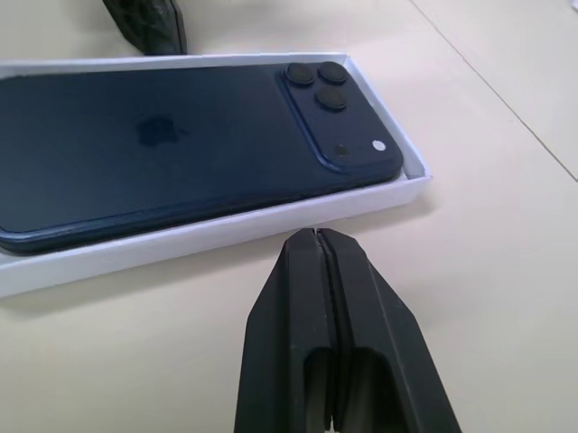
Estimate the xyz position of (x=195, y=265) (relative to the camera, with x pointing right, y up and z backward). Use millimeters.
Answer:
(-35, -20, -141)

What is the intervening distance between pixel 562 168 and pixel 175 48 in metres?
0.262

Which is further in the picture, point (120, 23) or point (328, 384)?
point (120, 23)

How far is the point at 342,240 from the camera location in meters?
0.082

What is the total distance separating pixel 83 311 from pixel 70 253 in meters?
0.028

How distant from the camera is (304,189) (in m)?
0.147

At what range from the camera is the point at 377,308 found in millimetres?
64

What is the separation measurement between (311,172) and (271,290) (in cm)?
9.1

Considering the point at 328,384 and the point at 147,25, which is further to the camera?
the point at 147,25

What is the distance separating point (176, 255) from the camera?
0.137 m

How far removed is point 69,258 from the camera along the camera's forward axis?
11.5 centimetres

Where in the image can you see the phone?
(163, 153)

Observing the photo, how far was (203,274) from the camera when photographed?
0.140 m

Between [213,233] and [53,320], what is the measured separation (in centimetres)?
6.4

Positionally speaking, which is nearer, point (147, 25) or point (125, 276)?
point (125, 276)

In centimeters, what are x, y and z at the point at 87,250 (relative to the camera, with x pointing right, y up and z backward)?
(-6.5, -1.1, -11.6)

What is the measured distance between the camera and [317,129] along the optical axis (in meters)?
0.172

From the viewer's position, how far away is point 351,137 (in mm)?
175
